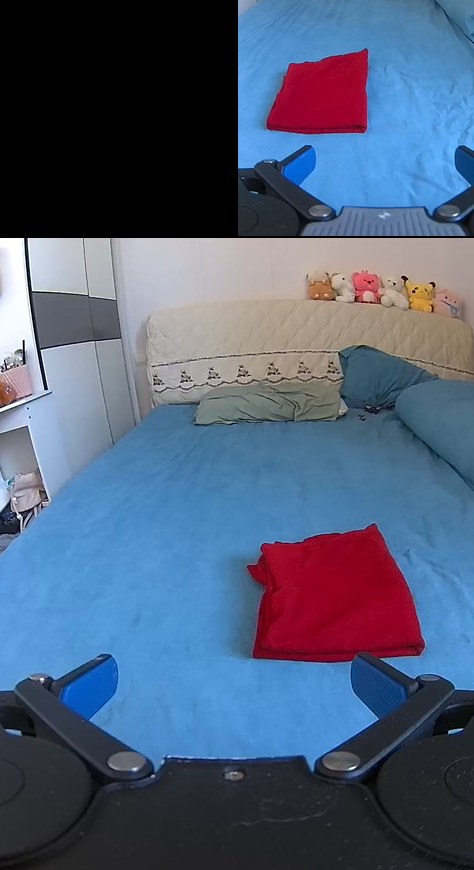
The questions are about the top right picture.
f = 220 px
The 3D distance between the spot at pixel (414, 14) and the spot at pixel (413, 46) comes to 32.8 cm.
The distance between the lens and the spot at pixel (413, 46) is 66.9 cm.
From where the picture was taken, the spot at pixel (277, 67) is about 64.6 cm away.
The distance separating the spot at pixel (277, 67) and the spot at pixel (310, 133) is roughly 31.3 cm.
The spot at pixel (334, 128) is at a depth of 44.8 cm.
